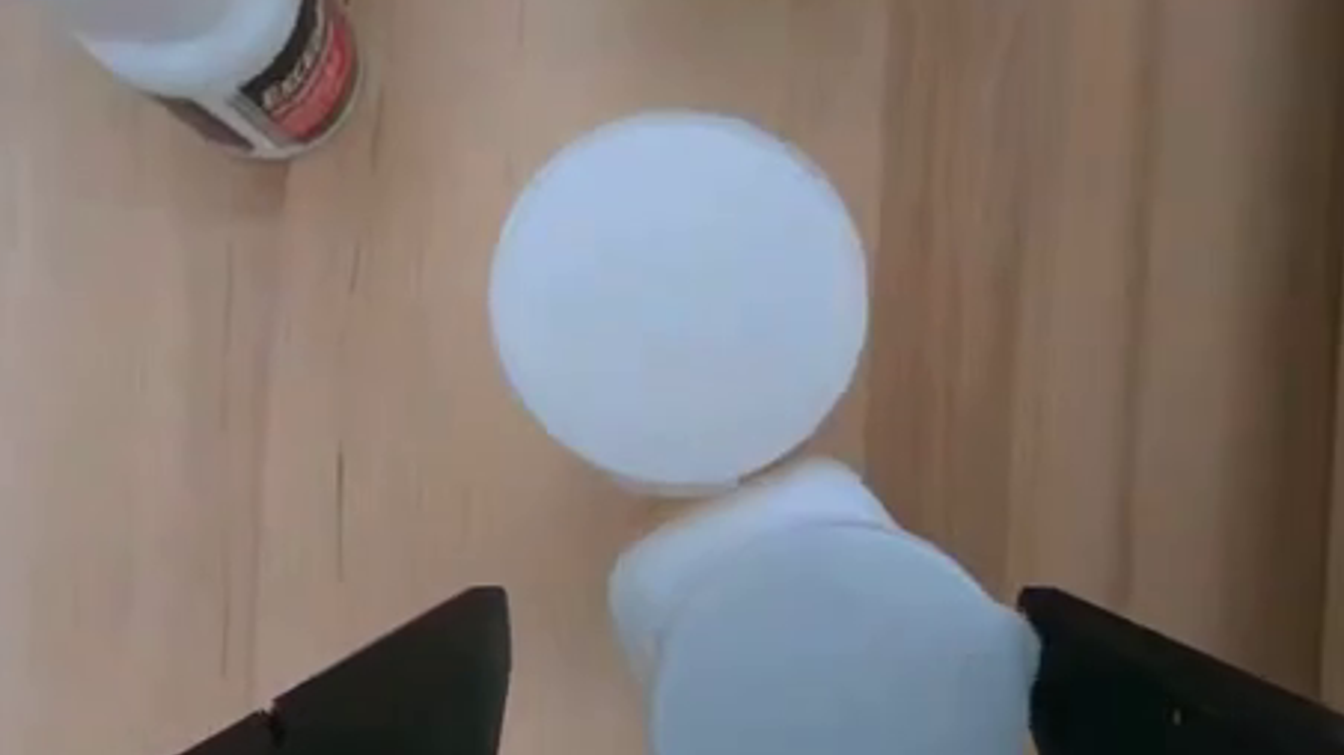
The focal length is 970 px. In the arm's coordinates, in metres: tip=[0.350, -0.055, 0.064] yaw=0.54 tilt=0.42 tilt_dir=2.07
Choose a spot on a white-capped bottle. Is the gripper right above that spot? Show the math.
White-capped bottle: at (837, 720)
Where the gripper would land: (778, 622)
Offset right in the picture ≈ 0.004 m
Offset up in the picture ≈ -0.007 m
Picture right, in the arm's axes = (cos(yaw), sin(yaw)) = (cos(0.54), sin(0.54)) = (0.858, 0.514)
Picture up, in the arm's axes = (-sin(yaw), cos(yaw)) = (-0.514, 0.858)
Move = offset right * picture right + offset up * picture up = 0.004 * (0.858, 0.514) + (-0.007) * (-0.514, 0.858) = (0.007, -0.004) m
New position = tip + move = (0.350, -0.055) + (0.007, -0.004) = (0.357, -0.059) m
Distance to move = sqrt(0.007^2 + (-0.004)^2) = 0.008 m
Lined up (within 0.02 m)? 0.008 < 0.02, so yes
